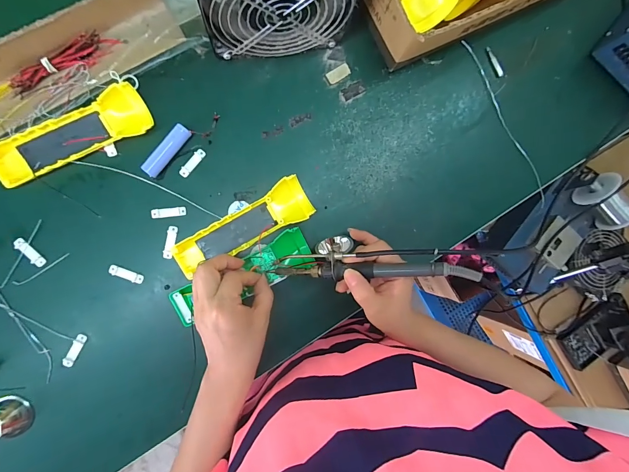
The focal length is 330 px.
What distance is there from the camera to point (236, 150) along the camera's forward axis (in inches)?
15.25

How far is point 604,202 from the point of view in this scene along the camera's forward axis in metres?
0.53

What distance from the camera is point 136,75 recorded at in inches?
14.64

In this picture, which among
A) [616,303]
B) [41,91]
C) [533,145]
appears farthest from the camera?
[616,303]

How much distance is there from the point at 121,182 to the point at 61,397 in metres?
0.25

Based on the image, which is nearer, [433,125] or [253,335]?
[253,335]

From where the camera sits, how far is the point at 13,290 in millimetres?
360

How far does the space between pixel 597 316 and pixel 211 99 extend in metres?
0.81

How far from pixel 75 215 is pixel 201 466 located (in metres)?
0.29

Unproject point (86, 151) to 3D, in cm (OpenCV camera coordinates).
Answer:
(-25.1, -9.3, 35.9)

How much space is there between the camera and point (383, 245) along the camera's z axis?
327mm

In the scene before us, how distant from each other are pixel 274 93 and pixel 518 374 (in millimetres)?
435

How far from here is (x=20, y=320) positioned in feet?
1.19

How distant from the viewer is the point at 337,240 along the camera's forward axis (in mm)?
386

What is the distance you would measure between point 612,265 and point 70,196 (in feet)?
2.52

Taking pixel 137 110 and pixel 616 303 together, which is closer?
pixel 137 110

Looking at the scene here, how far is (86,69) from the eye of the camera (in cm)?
35.8

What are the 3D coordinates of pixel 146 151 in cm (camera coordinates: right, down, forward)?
(-19.1, -9.6, 37.2)

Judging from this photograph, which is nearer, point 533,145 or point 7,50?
point 7,50

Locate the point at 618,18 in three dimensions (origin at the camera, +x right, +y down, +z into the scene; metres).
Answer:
(0.416, -0.298, 0.445)

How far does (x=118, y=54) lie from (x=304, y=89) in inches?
8.35

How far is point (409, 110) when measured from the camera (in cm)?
41.6

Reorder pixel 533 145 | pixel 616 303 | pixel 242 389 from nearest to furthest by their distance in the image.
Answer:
pixel 242 389 < pixel 533 145 < pixel 616 303
